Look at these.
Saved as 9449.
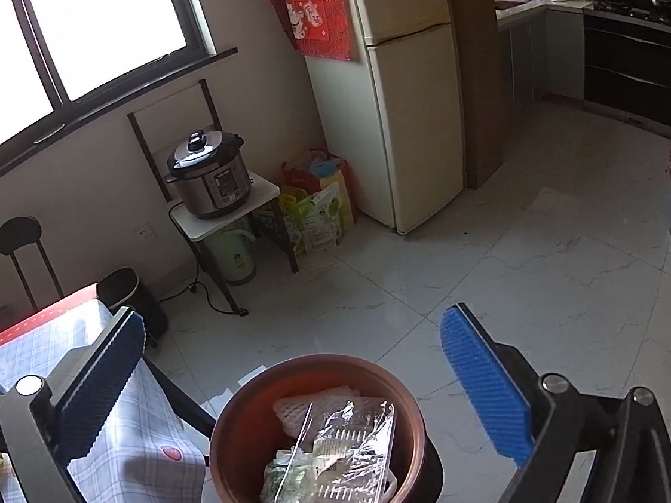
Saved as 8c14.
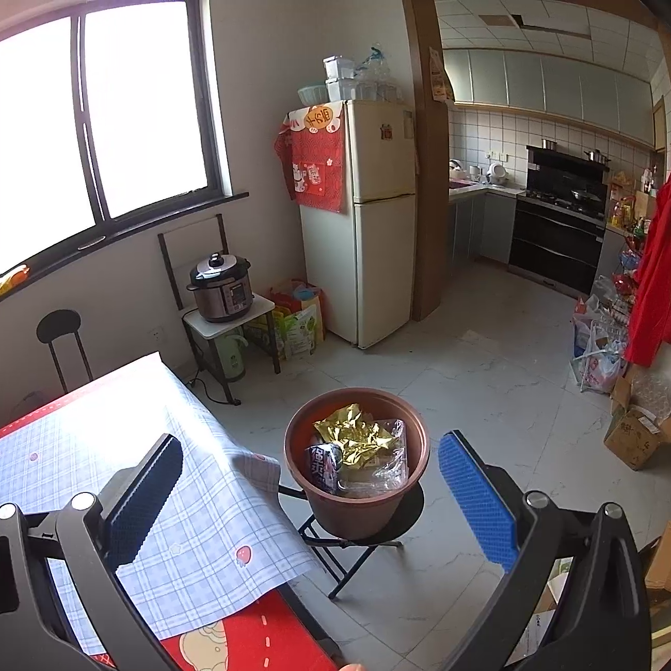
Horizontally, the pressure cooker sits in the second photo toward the left.
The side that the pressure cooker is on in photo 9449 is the left.
